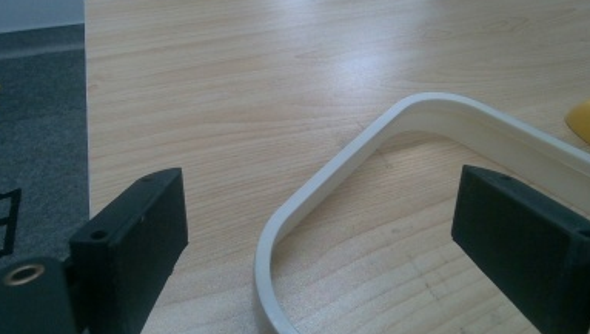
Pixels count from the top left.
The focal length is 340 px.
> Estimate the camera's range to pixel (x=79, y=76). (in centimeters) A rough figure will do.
Estimated at 116 centimeters.
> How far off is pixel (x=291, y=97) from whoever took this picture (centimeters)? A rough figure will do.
About 24 centimeters from the camera.
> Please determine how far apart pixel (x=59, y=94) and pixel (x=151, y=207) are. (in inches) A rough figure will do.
They're about 51 inches apart.
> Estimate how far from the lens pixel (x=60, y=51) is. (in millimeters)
Roughly 1240 millimeters from the viewpoint.
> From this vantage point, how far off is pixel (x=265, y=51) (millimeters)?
That's 279 millimeters.
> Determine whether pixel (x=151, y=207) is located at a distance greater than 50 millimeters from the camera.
yes
